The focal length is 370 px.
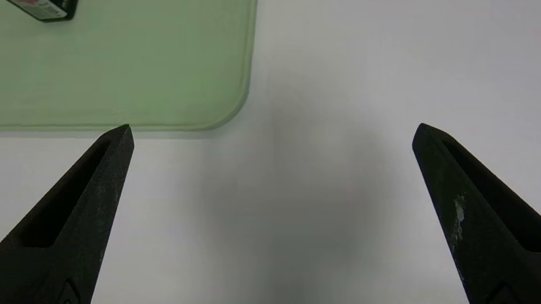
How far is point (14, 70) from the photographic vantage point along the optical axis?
0.319 meters

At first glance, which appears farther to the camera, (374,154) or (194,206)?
(194,206)

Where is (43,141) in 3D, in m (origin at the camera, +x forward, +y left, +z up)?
(0.295, 0.194, 0.009)

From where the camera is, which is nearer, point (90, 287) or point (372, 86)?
point (90, 287)

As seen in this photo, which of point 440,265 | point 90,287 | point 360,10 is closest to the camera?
point 90,287

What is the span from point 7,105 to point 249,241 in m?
0.259

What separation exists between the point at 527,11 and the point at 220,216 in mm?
217

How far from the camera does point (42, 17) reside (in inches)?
12.18

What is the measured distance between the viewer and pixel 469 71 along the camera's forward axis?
0.717ft

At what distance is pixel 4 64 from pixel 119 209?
199mm

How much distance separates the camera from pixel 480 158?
20.8cm

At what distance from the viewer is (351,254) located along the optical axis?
215 millimetres

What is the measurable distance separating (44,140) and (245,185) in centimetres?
18.6

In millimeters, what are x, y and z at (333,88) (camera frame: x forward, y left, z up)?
(238, -40, 40)

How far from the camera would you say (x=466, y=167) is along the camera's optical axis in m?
0.099

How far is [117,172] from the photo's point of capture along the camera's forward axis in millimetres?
104

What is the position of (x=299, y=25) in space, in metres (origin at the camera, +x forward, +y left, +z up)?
(0.253, -0.019, 0.087)

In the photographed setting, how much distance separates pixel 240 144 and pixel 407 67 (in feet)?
0.375

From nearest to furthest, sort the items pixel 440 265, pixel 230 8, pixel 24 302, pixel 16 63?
pixel 24 302 < pixel 440 265 < pixel 230 8 < pixel 16 63

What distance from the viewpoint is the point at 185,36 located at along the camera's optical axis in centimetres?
27.5

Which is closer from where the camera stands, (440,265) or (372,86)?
(440,265)

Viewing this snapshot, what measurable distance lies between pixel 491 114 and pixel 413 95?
1.62 inches

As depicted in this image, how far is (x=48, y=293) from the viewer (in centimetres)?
6.3
